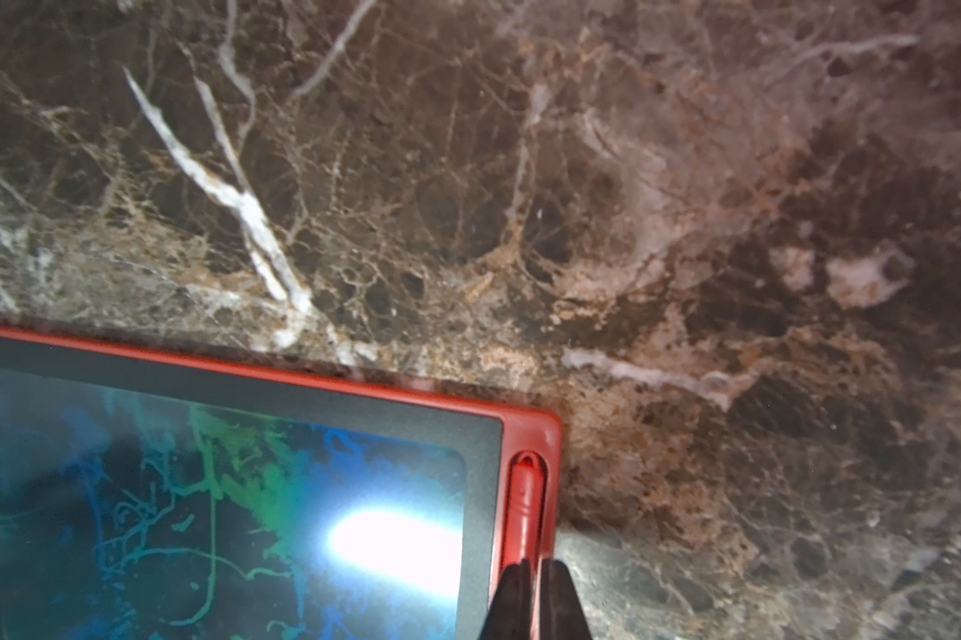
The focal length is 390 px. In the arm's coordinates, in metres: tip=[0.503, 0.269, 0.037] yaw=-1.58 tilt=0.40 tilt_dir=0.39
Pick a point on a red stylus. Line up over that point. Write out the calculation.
Red stylus: pixel (523, 504)
Spot straight below the gripper: (540, 547)
Offset right in the image ≈ -0.004 m
Offset up in the image ≈ 0.014 m
Image right, in the arm's axes = (cos(yaw), sin(yaw)) = (cos(-1.58), sin(-1.58)) = (-0.009, -1.000)
Image up, in the arm's axes = (-sin(yaw), cos(yaw)) = (1.000, -0.009)
Move = offset right · image right + offset up · image up = -0.004 · (-0.009, -1.000) + 0.014 · (1.000, -0.009) = (0.014, 0.004) m
Goal = tip + move = (0.503, 0.269) + (0.014, 0.004) = (0.517, 0.273) m
Distance to move = √(0.014² + 0.004²) = 0.015 m
Already lined up (within 0.02 m)? 0.015 < 0.02, so yes
